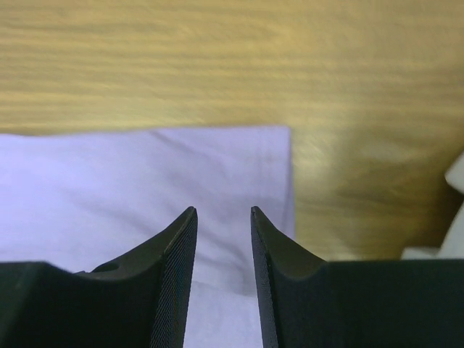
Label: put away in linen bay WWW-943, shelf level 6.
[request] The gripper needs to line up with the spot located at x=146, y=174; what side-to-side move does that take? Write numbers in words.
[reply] left: two inches
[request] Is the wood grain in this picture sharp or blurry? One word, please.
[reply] Blurry
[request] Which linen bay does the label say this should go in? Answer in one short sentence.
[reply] It should go in linen bay WWW-943.
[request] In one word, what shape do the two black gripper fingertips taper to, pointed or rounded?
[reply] Pointed
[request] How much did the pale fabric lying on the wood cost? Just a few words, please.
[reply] Can't tell from the photo.
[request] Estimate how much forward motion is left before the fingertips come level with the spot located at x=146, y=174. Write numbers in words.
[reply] two inches
